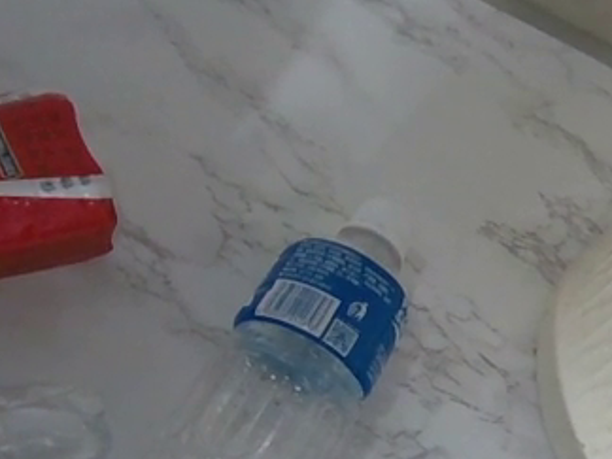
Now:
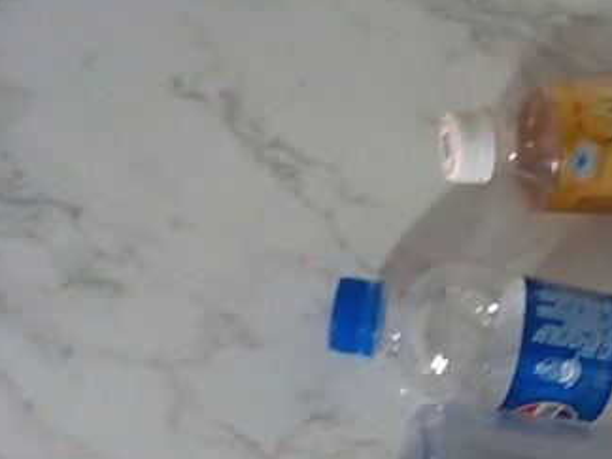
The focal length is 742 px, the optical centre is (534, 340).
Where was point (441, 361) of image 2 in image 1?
out of view
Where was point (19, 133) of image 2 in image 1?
out of view
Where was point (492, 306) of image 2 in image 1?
out of view
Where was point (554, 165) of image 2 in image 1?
out of view
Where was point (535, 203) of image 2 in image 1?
out of view
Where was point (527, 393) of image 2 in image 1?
out of view
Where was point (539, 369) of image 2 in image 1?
out of view
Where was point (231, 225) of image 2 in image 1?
out of view
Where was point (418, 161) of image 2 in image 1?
out of view
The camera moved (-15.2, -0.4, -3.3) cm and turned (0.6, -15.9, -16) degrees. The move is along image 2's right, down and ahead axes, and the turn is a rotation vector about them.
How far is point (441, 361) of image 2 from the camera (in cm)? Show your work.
Same point in image 1: out of view, so can't triangulate
Estimated depth ≈ 28.8 cm
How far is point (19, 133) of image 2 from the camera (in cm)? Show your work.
Same point in image 1: out of view, so can't triangulate
Estimated depth ≈ 28.4 cm
